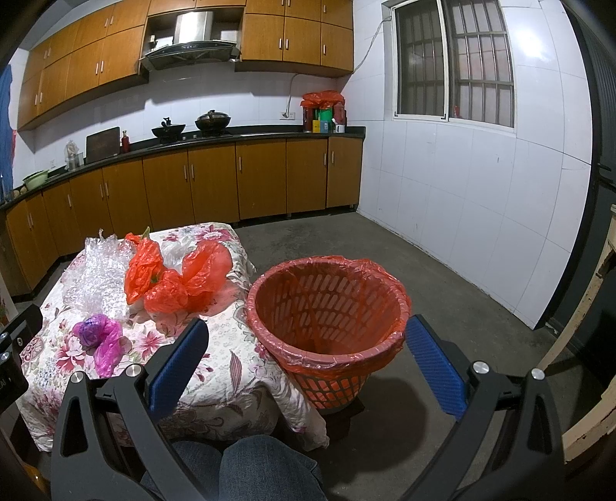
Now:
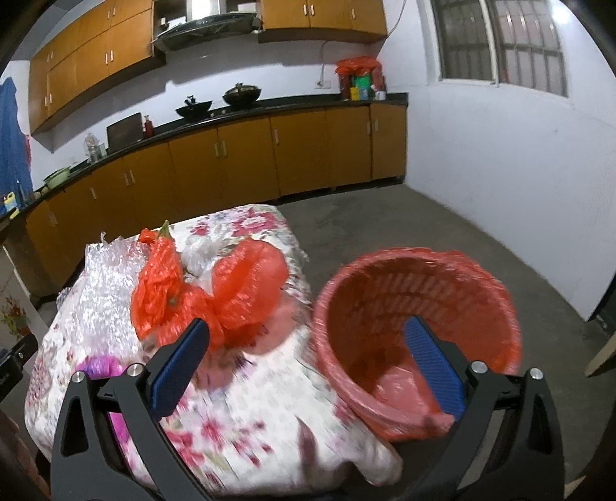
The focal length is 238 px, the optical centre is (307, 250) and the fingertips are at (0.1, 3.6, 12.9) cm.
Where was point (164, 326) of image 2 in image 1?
[148, 292]
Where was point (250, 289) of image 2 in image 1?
[206, 269]
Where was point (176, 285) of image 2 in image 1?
[159, 267]
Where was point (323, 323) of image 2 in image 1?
[253, 298]
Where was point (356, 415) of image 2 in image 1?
[270, 354]
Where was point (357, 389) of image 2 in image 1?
[271, 336]
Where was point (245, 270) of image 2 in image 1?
[203, 259]
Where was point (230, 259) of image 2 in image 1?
[195, 251]
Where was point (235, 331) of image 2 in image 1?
[195, 298]
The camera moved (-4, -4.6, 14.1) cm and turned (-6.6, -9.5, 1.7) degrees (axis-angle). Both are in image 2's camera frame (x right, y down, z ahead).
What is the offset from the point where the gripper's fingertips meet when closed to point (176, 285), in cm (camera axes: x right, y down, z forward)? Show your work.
Match in image 1: (159, 267)
Lens distortion: large, but it has little effect on this depth
Without the rotation = (159, 267) rotated by (6.6, 9.5, -1.7) degrees = (209, 243)
Disparity in y = 243 - 285 = -42 px
Pixels from centre = 243 - 250 = -7 px
Depth = (focal length * move down - pixels from centre * move ahead) / disparity = (238 * (-4.6) - (-7) * 14.1) / (-42) = (-1094.8 - (-98.7)) / (-42) = -996.1 / (-42) = 23.7 cm
Right of the camera ≈ -14.8 cm
Down from the camera ≈ 4.0 cm
Offset = (right, down, depth) - fingertips = (-14.8, 4.0, 23.7) - (0.1, 3.6, 12.9) = (-14.9, 0.4, 10.8) cm
Would the fingertips close on that exact spot? no
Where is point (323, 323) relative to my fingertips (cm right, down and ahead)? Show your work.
Match in image 1: (253, 298)
Lens distortion: small
Without the rotation = (253, 298) rotated by (6.6, 9.5, -1.7) degrees = (295, 270)
Disparity in y = 270 - 323 = -53 px
Pixels from centre = 270 - 250 = 20 px
Depth = (focal length * move down - pixels from centre * move ahead) / disparity = (238 * (-4.6) - 20 * 14.1) / (-53) = (-1094.8 - 282) / (-53) = -1376.8 / (-53) = 26.0 cm
Right of the camera ≈ 1.8 cm
Down from the camera ≈ 8.4 cm
Offset = (right, down, depth) - fingertips = (1.8, 8.4, 26.0) - (0.1, 3.6, 12.9) = (1.7, 4.8, 13.1) cm
Would the fingertips close on that exact spot? no
